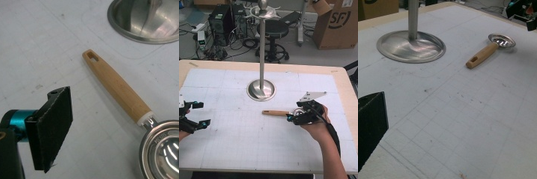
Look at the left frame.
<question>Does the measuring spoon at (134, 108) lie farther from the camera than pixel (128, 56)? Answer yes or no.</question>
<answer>no</answer>
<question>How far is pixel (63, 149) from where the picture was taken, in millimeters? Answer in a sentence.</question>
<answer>The camera is separated from pixel (63, 149) by 169 mm.</answer>
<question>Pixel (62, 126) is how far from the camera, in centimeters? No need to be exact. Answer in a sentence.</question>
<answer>The camera sees pixel (62, 126) at a depth of 9 cm.</answer>
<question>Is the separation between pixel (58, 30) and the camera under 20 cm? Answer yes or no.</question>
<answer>no</answer>
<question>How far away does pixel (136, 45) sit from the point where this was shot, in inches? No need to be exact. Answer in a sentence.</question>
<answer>The range from the camera to pixel (136, 45) is 9 in.</answer>
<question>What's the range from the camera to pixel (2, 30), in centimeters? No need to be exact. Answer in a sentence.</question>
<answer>Measured from the camera, pixel (2, 30) is 29 cm away.</answer>
